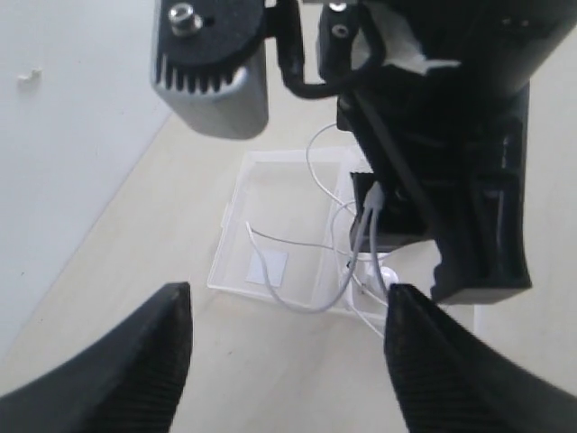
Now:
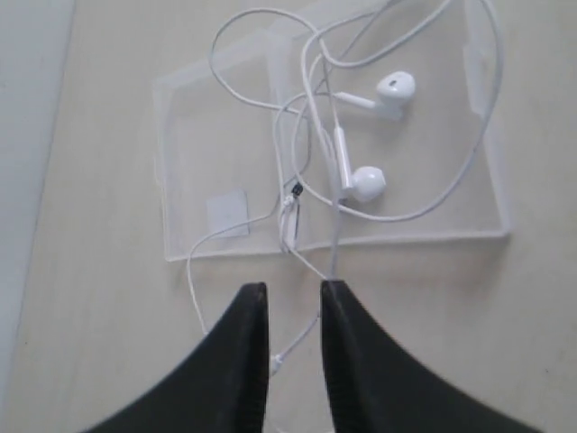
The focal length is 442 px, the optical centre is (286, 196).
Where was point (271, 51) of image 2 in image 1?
[343, 163]
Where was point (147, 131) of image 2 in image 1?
[226, 184]
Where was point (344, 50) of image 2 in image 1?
hidden
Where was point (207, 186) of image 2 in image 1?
[259, 240]
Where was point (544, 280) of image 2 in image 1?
hidden
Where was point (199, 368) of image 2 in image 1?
on the gripper
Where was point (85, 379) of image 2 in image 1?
hidden
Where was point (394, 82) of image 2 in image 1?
hidden
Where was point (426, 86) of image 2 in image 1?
hidden
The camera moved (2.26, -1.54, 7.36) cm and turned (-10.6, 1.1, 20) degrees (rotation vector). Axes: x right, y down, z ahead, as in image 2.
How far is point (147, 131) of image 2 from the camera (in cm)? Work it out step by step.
Same point in image 1: (226, 184)
Lens distortion: small
Corrected for the turn = (226, 184) rotated by (10.6, -1.1, -20) degrees = (201, 126)
Parallax in x = 201 - 147 = 54 px
Pixels from centre = 201 - 286 = -85 px
Depth = (focal length * move right - pixels from centre * move ahead) / parallax = (442 * 2.26 - (-85) * 7.36) / 54 = (998.92 - (-625.6)) / 54 = 1624.52 / 54 = 30.1 cm
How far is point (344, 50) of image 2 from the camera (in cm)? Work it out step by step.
Same point in image 1: hidden, so can't triangulate
Estimated depth ~ 21.7 cm
